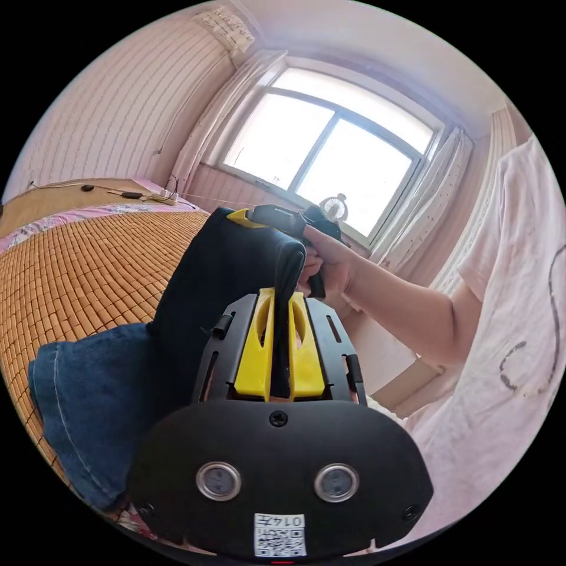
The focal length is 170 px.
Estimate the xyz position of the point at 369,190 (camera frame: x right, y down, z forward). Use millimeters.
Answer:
(906, -1080, 1498)

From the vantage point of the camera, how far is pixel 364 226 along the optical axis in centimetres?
163.6

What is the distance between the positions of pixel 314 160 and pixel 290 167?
0.274m

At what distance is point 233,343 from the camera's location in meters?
0.078

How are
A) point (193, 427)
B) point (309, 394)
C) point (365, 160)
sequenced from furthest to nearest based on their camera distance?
point (365, 160) > point (309, 394) > point (193, 427)

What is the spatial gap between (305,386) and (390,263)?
1.712 m

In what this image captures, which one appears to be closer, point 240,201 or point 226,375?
point 226,375

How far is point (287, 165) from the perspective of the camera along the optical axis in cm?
154.6

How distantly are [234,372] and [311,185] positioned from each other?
1.929 metres

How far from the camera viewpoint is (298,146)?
1449 millimetres

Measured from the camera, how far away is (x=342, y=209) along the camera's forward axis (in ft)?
5.038

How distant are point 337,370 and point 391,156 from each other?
7.533ft

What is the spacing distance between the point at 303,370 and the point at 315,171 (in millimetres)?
1977

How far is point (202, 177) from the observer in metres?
1.552

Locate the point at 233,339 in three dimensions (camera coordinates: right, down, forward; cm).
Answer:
(-2.7, 2.6, 8.0)

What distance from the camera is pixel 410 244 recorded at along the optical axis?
52.00 inches

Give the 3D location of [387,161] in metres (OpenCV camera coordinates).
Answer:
(1.141, -1.432, 1.333)

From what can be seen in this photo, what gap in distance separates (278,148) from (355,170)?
34.85 inches

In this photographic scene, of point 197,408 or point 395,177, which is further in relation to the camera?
point 395,177

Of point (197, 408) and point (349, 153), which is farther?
point (349, 153)

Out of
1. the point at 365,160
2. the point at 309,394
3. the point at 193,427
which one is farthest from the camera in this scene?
the point at 365,160

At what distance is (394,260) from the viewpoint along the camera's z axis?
1.406m

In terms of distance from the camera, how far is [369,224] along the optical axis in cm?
162.3
